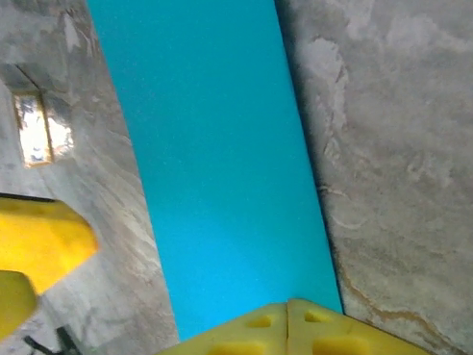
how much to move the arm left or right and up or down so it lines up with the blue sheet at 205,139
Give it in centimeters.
Shift 2.3 centimeters to the left and 3.6 centimeters up.
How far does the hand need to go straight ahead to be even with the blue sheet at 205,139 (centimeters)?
3.3 centimeters along the approach axis.
